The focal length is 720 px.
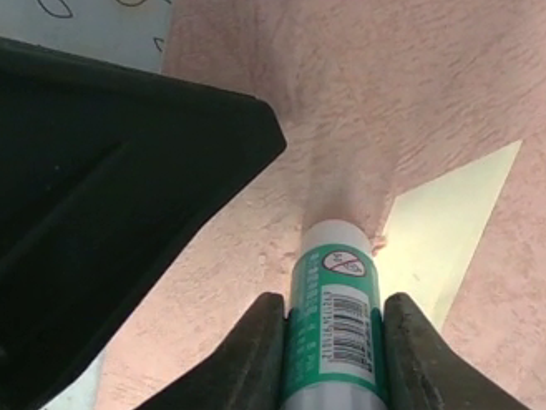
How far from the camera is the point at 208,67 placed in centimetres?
16.1

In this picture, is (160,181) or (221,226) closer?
(160,181)

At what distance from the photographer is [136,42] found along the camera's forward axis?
163 mm

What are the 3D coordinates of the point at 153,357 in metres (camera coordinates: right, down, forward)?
(-0.032, 0.041, 0.197)

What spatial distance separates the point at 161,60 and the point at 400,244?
7.0 cm

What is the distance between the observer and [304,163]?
0.168 m

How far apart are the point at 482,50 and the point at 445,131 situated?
20 millimetres

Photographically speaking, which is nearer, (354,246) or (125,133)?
(125,133)

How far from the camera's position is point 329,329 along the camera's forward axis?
0.127m

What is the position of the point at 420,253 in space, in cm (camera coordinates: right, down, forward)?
(3.6, 1.2, 17.3)

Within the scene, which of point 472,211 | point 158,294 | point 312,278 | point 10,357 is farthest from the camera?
point 158,294

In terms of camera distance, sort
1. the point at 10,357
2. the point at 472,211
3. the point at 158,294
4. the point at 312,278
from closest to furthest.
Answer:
the point at 10,357
the point at 312,278
the point at 472,211
the point at 158,294

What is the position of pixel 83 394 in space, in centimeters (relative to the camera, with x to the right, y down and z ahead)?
(-5.3, 5.3, 20.7)

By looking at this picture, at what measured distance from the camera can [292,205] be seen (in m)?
0.172

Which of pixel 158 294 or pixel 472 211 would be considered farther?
pixel 158 294

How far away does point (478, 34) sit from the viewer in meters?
0.150

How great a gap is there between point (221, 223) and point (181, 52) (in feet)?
0.137

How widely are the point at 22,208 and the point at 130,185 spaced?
2.0cm

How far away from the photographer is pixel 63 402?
0.684ft

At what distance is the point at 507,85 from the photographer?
0.153 m

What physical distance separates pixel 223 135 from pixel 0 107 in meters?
0.045

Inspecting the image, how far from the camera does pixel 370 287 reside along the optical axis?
14.6 cm

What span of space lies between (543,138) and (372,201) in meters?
0.042
